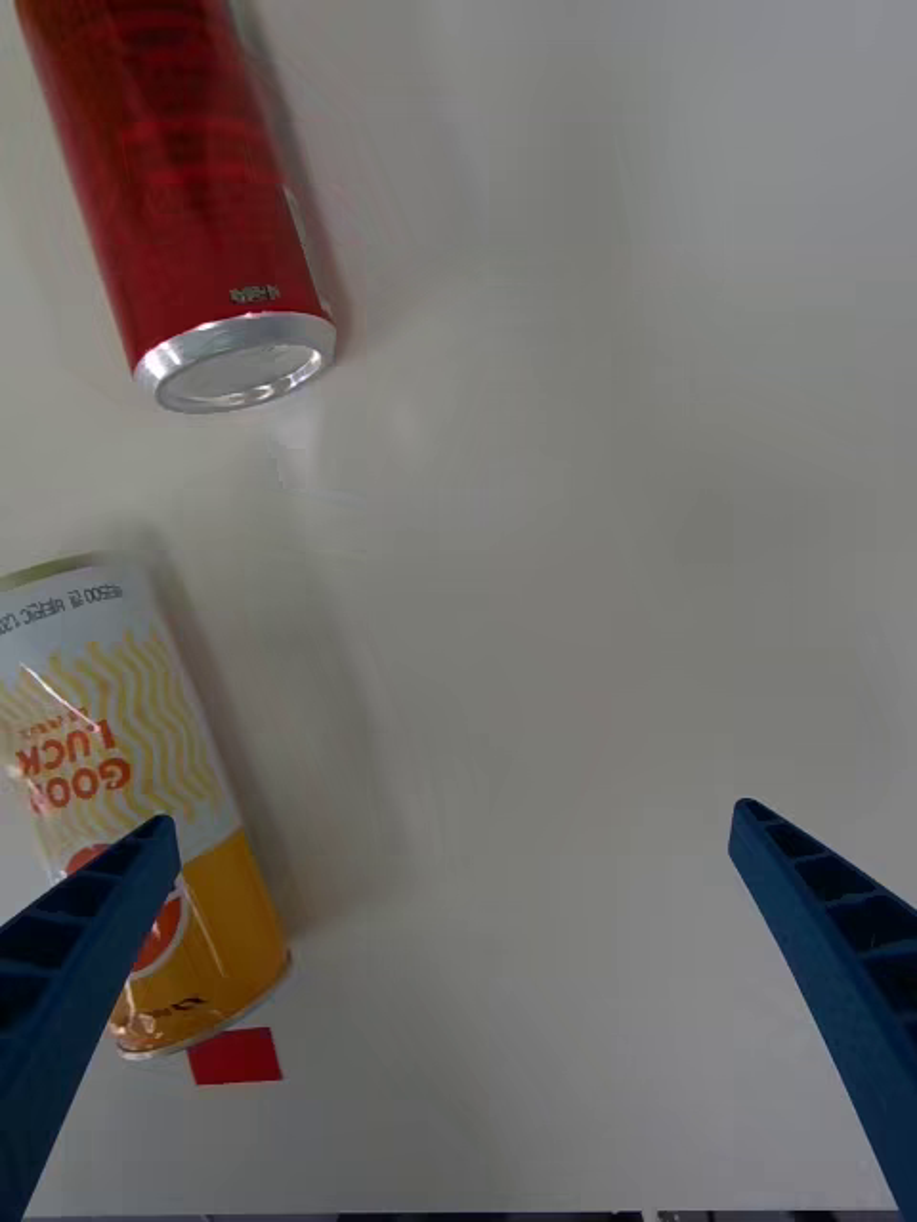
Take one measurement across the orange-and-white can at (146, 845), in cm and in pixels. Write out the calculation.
Actual size ≈ 13.1 cm
Opposite edges: (32, 569), (222, 1029)
Size in the image = √((222 − 32)² + (1029 − 569)²) = 498 px
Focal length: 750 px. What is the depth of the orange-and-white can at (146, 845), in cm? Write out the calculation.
Depth = focal length × actual size / size in the image = 750 × 13.1 / 498 = 19.7 cm
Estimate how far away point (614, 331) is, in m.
0.19
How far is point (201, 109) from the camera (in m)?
0.17
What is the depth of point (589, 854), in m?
0.21
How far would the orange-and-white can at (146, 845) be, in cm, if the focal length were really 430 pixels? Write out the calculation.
Depth = focal length × actual size / size in the image = 430 × 13.1 / 498 = 11.3 cm
